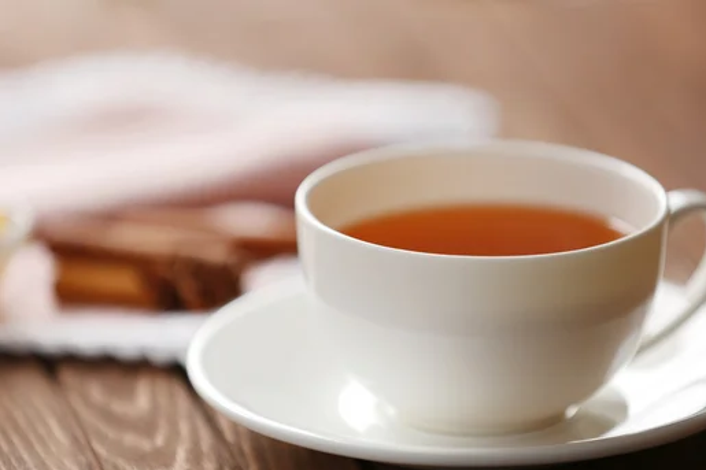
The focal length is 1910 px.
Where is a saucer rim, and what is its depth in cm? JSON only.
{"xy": [461, 454], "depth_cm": 45.6}
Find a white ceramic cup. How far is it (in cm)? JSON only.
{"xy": [494, 300], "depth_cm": 45.8}
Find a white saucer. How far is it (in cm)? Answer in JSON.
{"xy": [355, 424], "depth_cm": 49.7}
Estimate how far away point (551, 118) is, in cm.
76.9
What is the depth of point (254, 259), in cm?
60.7
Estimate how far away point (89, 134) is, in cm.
72.5
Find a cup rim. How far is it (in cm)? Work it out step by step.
Location: (487, 147)
Opposite edges: (298, 188), (665, 191)
Span in the image = √((665 - 298)² + (191 - 188)²) = 367 px
Physical span ≈ 10.1 cm
Distance from the camera = focal length · physical span / span in the image = 1910 · 10.1 / 367 = 52.6 cm
